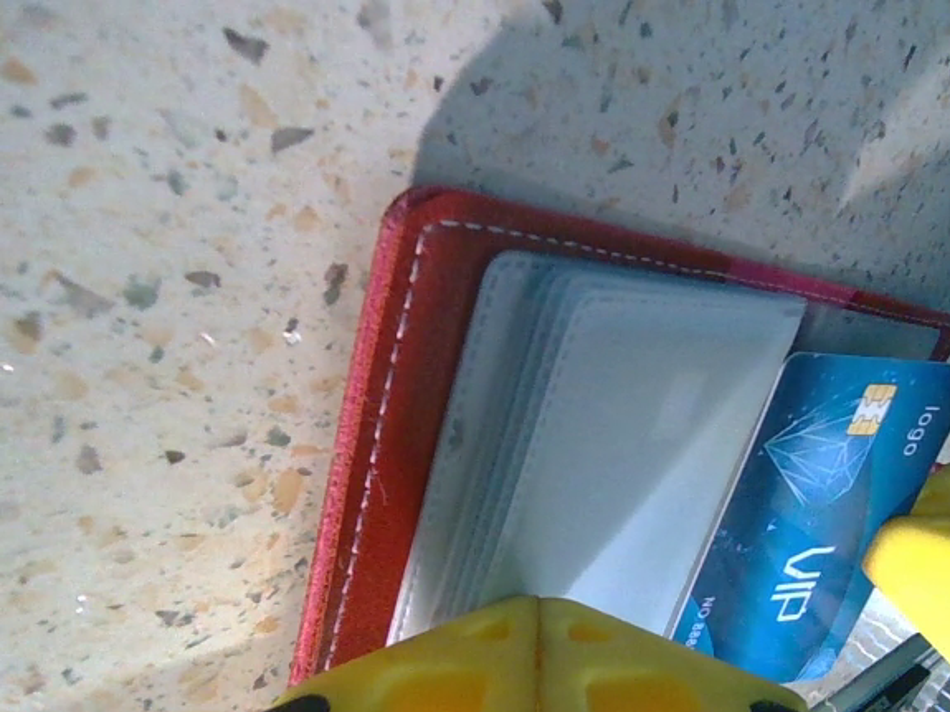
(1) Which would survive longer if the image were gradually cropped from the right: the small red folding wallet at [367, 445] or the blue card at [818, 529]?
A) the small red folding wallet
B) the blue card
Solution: A
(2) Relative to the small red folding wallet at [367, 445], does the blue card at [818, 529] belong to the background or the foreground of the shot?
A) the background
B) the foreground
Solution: A
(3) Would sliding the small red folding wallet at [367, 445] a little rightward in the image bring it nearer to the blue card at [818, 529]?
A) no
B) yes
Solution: B
